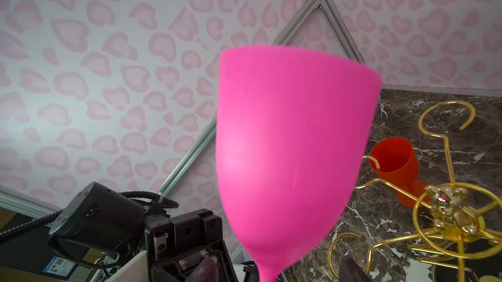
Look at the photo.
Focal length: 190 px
For the gold rack @ (459, 223) to get to the pink plastic goblet @ (297, 100), it must be dragged across the image to the left.
Pushing the gold rack @ (459, 223) to the pink plastic goblet @ (297, 100) moves it, in depth from the camera, closer
The vertical direction in the picture that takes the pink plastic goblet @ (297, 100) to the gold rack @ (459, 223) is down.
